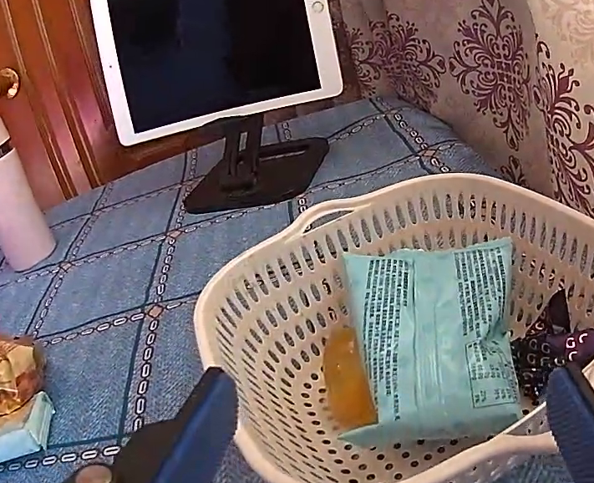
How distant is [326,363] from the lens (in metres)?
0.230

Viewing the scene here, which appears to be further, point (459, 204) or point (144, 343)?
point (144, 343)

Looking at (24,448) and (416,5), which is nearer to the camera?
(24,448)

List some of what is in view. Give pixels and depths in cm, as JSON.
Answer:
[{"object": "basket", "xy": [269, 322], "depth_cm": 26.4}, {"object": "teal packet", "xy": [436, 345], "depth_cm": 18.9}]

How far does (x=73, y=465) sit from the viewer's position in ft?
0.848

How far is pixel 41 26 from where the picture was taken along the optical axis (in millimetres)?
976

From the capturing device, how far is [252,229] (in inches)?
17.45

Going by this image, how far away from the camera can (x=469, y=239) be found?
0.266 meters

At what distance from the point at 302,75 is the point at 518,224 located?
27.8 centimetres

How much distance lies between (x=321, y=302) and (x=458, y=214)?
88 millimetres

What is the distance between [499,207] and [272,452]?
162 millimetres

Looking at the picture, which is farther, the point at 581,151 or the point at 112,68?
the point at 112,68

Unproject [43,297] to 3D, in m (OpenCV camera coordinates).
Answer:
(-0.247, 0.052, 0.453)

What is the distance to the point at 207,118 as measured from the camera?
48.0 centimetres

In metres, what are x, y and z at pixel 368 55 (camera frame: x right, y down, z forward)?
(0.087, -0.241, 0.632)

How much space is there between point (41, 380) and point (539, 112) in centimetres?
41.6

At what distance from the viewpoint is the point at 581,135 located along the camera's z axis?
24.0cm

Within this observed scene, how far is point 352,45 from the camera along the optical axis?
65.6cm
